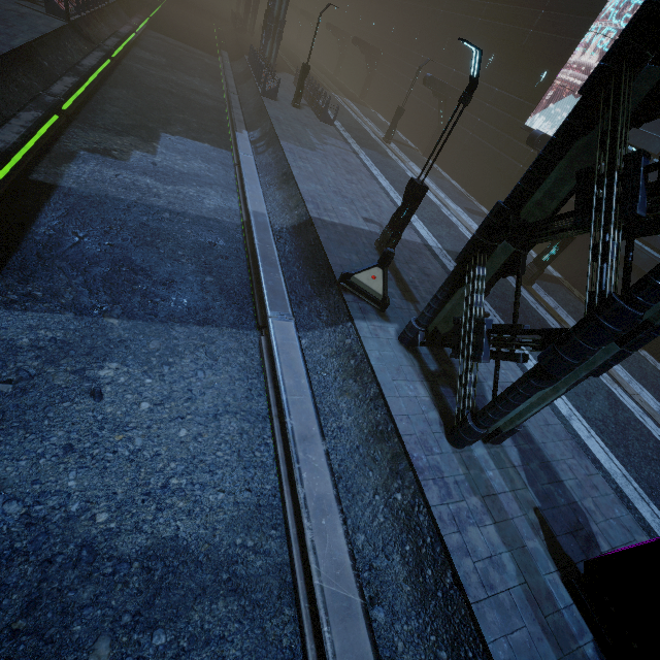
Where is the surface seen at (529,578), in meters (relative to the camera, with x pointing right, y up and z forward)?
(3.10, -3.85, 5.13)

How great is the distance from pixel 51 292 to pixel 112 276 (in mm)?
1220

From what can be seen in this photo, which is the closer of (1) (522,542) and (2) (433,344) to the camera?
(1) (522,542)

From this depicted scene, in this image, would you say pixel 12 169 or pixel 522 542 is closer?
pixel 522 542

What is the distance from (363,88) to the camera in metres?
38.8

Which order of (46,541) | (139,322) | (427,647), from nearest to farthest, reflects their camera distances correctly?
(46,541) < (427,647) < (139,322)

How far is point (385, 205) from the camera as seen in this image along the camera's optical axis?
15.1 meters

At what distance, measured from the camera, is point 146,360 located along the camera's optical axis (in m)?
6.53

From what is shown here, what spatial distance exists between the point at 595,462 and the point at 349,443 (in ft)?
19.7

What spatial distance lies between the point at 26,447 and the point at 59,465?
562 mm

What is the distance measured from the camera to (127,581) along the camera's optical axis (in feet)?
14.0

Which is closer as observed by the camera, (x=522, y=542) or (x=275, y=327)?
(x=522, y=542)

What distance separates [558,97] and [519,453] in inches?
858

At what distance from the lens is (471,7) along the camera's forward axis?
25.1m

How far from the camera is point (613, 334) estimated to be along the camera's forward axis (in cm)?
433

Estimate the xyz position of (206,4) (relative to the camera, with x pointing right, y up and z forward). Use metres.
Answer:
(-19.17, 50.62, 51.34)

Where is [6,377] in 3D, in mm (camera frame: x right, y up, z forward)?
(-5281, -783, 5391)

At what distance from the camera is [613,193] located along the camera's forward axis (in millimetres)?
4375

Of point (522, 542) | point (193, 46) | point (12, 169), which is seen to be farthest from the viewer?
point (193, 46)

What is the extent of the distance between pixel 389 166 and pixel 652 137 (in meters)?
12.4

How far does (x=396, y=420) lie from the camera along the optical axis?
251 inches

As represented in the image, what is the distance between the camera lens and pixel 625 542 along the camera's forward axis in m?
6.34

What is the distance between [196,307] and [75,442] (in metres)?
3.74
